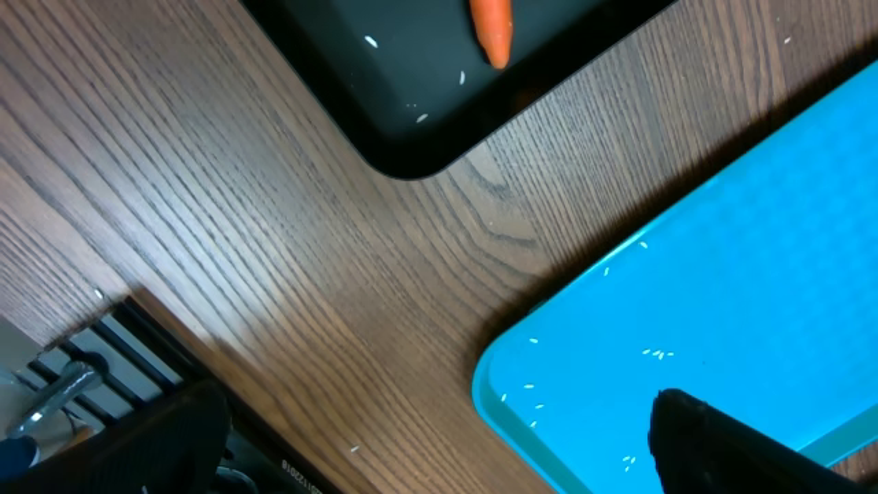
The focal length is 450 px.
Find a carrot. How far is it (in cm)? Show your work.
Pixel: (491, 19)
Edge pixels: (478, 35), (512, 32)
Apparent size = √((512 − 478)² + (35 − 32)²) = 34 px
Physical size ≈ 1.5 cm
Depth = focal length × physical size ÷ apparent size = 450 × 1.5 ÷ 34 = 19.9 cm
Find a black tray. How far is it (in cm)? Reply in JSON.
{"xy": [386, 84], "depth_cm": 21.1}
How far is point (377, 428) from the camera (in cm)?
29.9
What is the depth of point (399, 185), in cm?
23.5
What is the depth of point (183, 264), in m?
0.23
